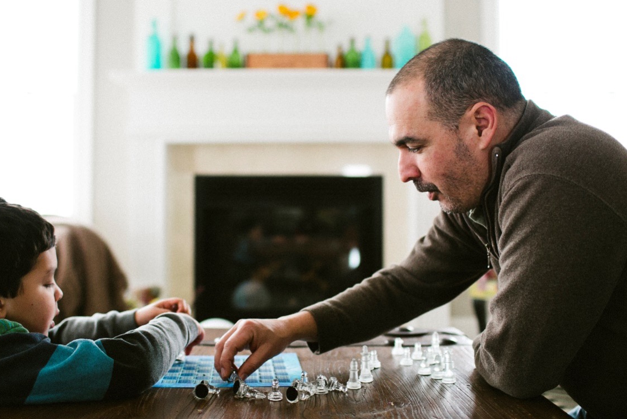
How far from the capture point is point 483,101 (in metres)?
1.11

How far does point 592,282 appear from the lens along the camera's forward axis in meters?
0.88

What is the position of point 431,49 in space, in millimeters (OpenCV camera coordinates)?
(237, -320, 1151)

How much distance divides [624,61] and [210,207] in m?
3.02

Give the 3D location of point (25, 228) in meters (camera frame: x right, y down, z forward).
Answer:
(-0.53, 0.04, 1.05)

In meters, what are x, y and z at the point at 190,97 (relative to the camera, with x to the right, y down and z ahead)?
(-0.79, -0.72, 3.68)

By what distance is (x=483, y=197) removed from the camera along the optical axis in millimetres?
1150

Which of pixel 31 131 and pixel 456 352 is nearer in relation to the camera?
pixel 456 352

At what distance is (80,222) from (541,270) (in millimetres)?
3033

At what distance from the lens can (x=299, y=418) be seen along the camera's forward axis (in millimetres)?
822

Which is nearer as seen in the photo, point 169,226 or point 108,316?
point 108,316

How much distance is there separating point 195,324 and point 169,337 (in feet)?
0.57

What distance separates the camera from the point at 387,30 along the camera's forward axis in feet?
12.3

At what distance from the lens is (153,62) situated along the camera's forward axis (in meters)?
3.61

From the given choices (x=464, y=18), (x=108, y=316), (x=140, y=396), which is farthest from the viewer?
(x=464, y=18)

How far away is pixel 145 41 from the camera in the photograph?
3753 millimetres

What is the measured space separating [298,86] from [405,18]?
838mm

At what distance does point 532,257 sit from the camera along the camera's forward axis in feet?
2.93

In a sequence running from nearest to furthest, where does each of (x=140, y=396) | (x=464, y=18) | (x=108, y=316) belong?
(x=140, y=396) → (x=108, y=316) → (x=464, y=18)

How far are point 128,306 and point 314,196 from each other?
138 centimetres

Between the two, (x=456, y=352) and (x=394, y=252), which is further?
(x=394, y=252)

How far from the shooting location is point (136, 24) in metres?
3.79

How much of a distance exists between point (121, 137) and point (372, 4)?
74.1 inches
